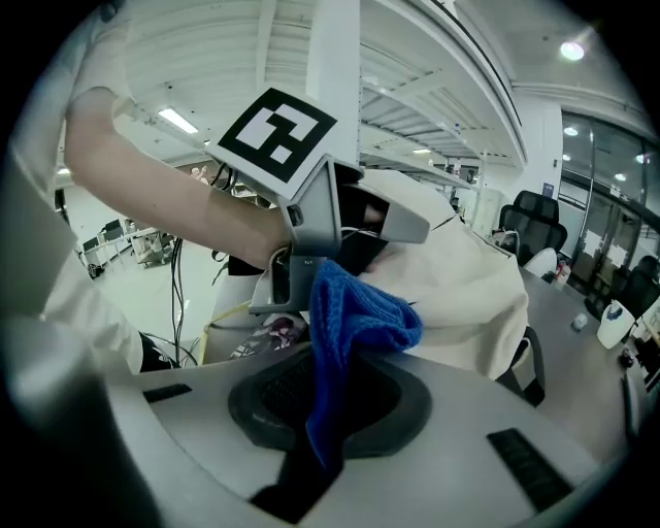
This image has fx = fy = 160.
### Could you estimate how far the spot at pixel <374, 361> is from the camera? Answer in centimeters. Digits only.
7.1

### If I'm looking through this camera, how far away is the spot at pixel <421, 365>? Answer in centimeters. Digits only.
6.6

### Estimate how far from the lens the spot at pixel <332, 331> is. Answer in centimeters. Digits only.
8.5

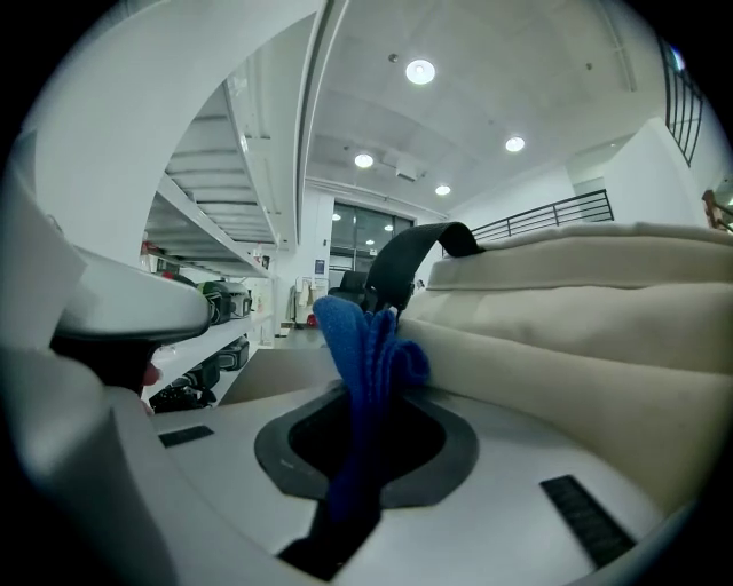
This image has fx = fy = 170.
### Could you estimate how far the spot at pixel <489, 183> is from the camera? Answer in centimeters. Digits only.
504.2

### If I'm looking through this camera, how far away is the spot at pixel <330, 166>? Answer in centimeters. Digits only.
519.6

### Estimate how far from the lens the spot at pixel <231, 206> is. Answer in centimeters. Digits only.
99.8

